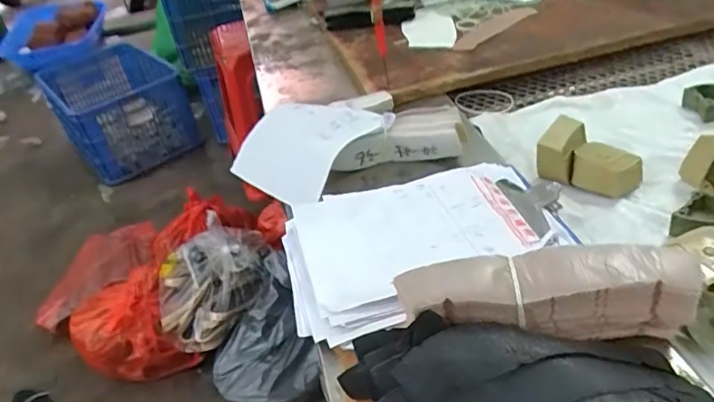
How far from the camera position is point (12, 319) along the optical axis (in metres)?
1.539

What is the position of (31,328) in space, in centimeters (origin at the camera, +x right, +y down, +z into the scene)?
(-87.1, 34.3, 145.1)

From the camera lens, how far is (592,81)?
0.719 m

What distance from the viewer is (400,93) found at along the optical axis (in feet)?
2.283

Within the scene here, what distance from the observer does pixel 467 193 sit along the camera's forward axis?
0.502m

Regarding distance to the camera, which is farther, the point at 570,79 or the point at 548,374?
the point at 570,79

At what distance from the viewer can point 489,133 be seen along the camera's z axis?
63.3 centimetres

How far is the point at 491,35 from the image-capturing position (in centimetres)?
79.4

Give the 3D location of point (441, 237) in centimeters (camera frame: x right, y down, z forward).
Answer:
(7.2, 3.1, 45.9)

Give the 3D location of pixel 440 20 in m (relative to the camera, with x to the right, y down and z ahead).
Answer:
(0.131, -0.284, 0.852)

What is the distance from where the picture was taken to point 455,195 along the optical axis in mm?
502

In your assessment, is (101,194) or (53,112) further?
(53,112)

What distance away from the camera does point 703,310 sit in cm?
36.9

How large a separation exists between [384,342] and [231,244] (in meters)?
0.980

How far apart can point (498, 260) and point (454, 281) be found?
3.5 centimetres

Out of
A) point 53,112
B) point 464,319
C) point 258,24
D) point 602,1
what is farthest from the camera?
point 53,112

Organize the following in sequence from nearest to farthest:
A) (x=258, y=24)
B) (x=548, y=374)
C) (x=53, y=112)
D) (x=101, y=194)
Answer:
(x=548, y=374) → (x=258, y=24) → (x=101, y=194) → (x=53, y=112)

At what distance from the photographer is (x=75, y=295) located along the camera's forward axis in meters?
1.480

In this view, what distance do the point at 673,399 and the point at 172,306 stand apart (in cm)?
111.2

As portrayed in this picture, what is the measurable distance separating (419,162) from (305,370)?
74.0 centimetres

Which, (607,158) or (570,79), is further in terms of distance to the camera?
(570,79)

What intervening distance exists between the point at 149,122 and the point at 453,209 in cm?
184.7

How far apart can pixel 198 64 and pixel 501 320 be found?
1911 millimetres
